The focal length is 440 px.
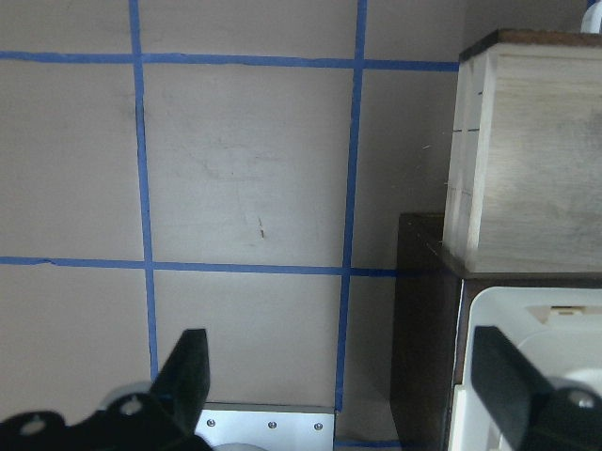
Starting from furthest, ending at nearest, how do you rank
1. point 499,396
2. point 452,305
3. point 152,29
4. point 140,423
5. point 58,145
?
point 58,145
point 152,29
point 452,305
point 499,396
point 140,423

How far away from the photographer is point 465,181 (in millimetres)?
356

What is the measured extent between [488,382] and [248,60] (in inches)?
16.83

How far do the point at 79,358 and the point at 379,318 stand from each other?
0.39 m

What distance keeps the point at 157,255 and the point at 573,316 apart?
1.415 ft

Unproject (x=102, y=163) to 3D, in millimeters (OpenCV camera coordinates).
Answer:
(-235, -70, 503)

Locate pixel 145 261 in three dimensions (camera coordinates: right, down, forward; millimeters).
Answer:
(-197, 46, 532)

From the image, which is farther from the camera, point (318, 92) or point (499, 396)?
point (318, 92)

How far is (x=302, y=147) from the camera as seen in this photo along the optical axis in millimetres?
497

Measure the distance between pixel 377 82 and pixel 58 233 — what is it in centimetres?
41.1

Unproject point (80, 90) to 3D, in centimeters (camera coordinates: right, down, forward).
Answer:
(-25.1, -14.7, 48.3)

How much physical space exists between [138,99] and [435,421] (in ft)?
1.43

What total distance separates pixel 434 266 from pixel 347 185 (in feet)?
0.54

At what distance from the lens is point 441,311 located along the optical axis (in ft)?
1.16

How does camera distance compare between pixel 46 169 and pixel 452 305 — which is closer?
pixel 452 305

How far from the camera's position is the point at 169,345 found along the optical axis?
0.56 meters

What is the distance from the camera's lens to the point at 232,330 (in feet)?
1.81

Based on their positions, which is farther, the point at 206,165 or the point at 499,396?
the point at 206,165

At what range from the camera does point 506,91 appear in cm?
36.6

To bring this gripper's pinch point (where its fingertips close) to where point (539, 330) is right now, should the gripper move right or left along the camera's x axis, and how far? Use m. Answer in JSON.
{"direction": "right", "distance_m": 0.133}

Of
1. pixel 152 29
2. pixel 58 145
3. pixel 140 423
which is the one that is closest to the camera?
pixel 140 423

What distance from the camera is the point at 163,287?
0.54 meters

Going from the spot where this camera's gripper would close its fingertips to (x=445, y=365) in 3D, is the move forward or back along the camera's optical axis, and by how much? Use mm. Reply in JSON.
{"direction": "forward", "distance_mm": 182}

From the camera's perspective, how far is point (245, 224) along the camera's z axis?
0.52 meters

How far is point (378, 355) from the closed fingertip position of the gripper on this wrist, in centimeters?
42.8

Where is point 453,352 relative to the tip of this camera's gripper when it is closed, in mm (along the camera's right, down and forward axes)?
(95, 56, 164)

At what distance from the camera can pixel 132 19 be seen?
465mm
